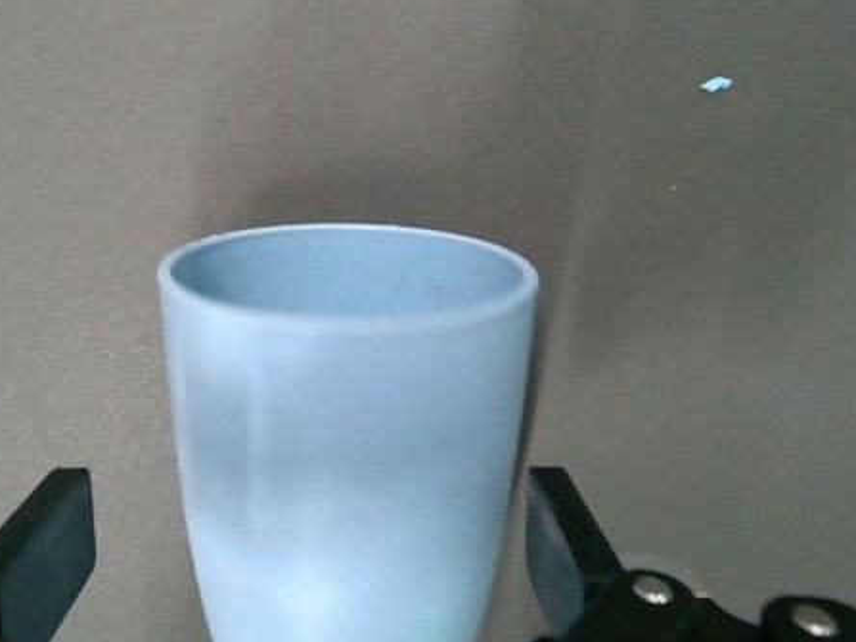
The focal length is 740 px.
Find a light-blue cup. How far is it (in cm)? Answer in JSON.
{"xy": [349, 359], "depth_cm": 13.3}
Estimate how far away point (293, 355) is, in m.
0.133
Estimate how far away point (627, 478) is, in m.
0.202
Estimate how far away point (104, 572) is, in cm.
20.6
